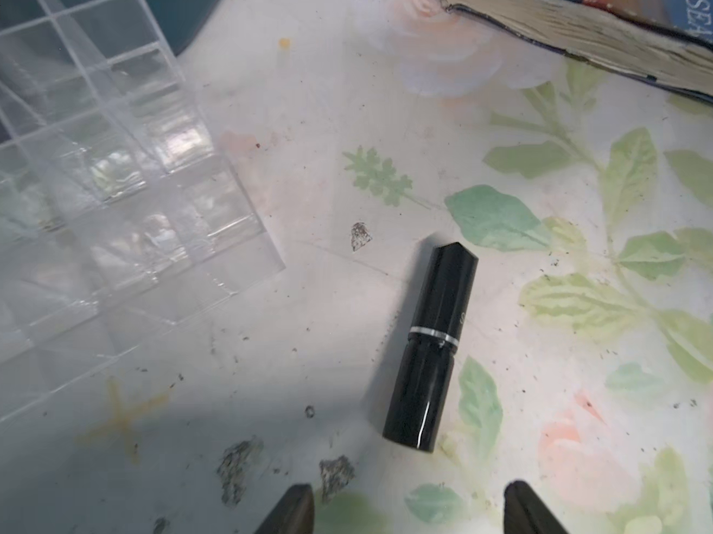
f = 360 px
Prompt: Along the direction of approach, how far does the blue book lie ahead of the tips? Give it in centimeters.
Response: The blue book is 16.0 centimeters ahead.

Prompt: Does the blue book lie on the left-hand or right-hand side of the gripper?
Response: Right, judging by the image.

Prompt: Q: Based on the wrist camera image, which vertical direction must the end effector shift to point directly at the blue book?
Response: Move up in the image.

